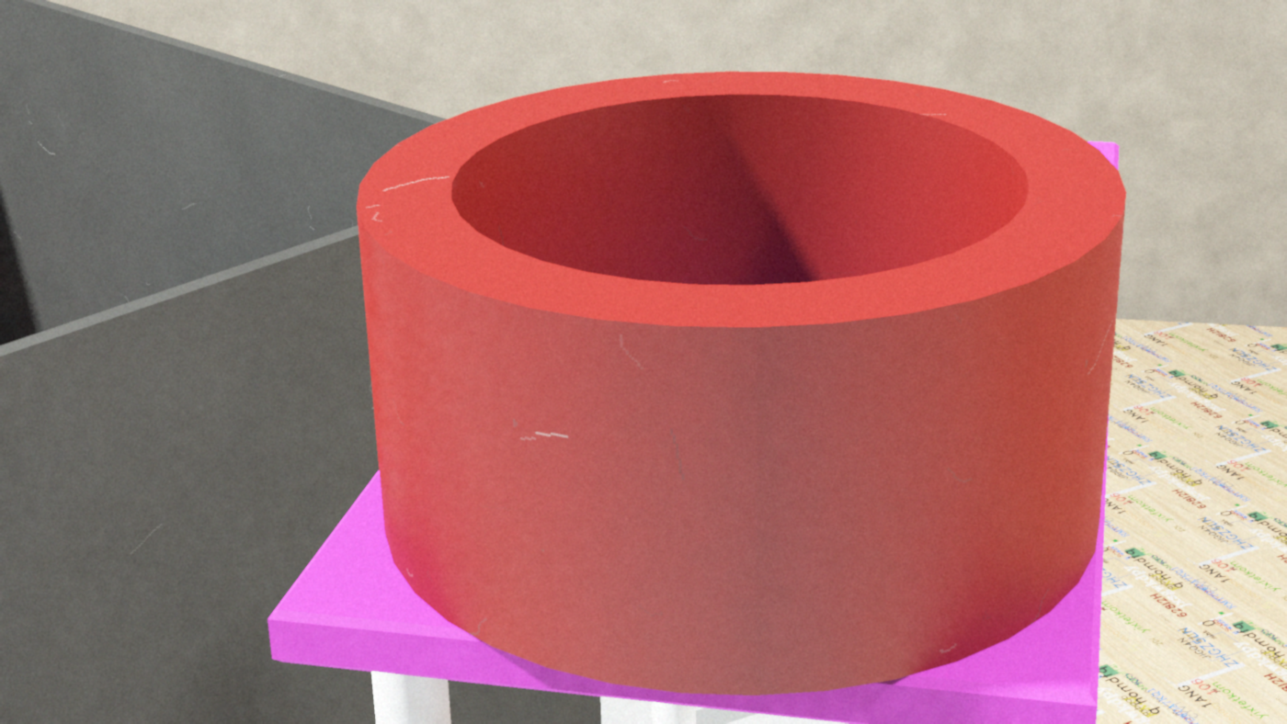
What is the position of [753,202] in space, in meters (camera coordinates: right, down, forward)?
(0.017, -0.024, 0.308)

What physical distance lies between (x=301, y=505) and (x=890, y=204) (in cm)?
32.3

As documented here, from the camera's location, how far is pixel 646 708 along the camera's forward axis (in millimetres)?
740

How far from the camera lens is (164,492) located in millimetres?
548

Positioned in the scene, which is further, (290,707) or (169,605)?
(290,707)

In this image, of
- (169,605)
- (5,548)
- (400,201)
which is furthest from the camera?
(169,605)

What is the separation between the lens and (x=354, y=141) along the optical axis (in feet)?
2.302

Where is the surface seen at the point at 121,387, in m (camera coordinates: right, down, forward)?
(-0.137, 0.007, 0.528)

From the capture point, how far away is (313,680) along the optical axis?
0.608 m

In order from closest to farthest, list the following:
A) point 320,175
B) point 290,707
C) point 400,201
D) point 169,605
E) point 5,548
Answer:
point 400,201 → point 5,548 → point 169,605 → point 290,707 → point 320,175

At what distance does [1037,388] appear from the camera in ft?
0.784

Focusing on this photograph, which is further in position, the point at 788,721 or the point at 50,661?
the point at 788,721

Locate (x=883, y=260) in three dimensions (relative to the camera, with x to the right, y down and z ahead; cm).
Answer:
(3.6, -1.5, 30.4)

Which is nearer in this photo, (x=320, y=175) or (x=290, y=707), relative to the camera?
(x=290, y=707)

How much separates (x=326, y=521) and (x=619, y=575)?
1.210 ft

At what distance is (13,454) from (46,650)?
0.058 m

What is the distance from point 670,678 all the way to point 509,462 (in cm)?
3.2

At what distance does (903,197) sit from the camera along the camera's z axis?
298 mm

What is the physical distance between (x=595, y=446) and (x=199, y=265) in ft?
1.962

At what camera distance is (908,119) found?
0.959 ft

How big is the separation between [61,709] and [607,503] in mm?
354

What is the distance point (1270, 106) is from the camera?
285.7 cm

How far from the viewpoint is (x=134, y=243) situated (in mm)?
833
